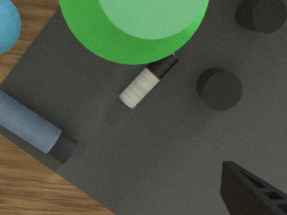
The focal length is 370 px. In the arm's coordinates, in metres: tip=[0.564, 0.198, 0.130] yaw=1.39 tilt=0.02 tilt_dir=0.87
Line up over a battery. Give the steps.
Battery: at (147, 80)
Spot straight below the gripper: (103, 81)
Gap right in the picture ≈ 0.032 m
Gap up in the picture ≈ 0.003 m
Picture right, in the arm's axes = (cos(yaw), sin(yaw)) = (cos(1.39), sin(1.39)) = (0.180, 0.984)
Picture up, in the arm's axes = (-sin(yaw), cos(yaw)) = (-0.984, 0.180)
Move = gap right * picture right + gap up * picture up = 0.032 * (0.180, 0.984) + 0.003 * (-0.984, 0.180) = (0.003, 0.032) m
New position = tip + move = (0.564, 0.198) + (0.003, 0.032) = (0.567, 0.230) m
Distance to move = sqrt(0.003^2 + 0.032^2) = 0.032 m
Lined up to begin with (within 0.02 m)? 0.032 >= 0.02, so no
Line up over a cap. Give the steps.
Cap: at (219, 89)
Spot straight below the gripper: (103, 81)
Gap right in the picture ≈ 0.085 m
Gap up in the picture ≈ -0.002 m
Picture right, in the arm's axes = (cos(yaw), sin(yaw)) = (cos(1.39), sin(1.39)) = (0.180, 0.984)
Picture up, in the arm's axes = (-sin(yaw), cos(yaw)) = (-0.984, 0.180)
Move = gap right * picture right + gap up * picture up = 0.085 * (0.180, 0.984) + (-0.002) * (-0.984, 0.180) = (0.017, 0.083) m
New position = tip + move = (0.564, 0.198) + (0.017, 0.083) = (0.581, 0.281) m
Distance to move = sqrt(0.017^2 + 0.083^2) = 0.085 m
Lined up to begin with (within 0.02 m)? 0.085 >= 0.02, so no
